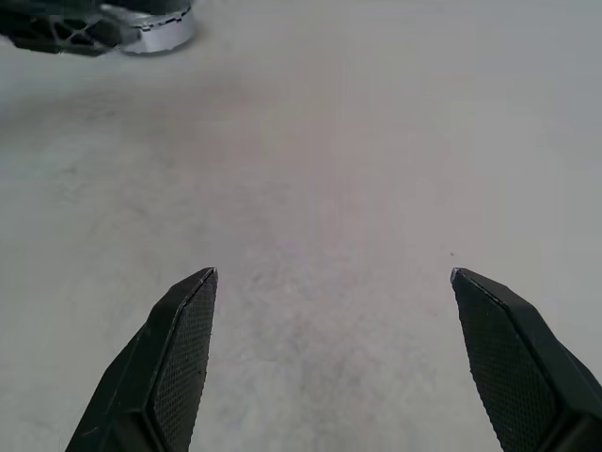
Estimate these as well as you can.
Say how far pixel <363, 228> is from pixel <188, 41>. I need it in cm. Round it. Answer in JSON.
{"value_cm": 32}

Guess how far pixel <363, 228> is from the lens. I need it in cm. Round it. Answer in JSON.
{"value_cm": 22}

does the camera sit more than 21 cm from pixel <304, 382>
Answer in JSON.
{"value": false}

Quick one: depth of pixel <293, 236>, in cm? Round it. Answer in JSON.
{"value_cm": 22}

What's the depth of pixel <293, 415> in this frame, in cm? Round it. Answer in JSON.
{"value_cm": 15}

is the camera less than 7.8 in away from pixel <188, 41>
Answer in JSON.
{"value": false}

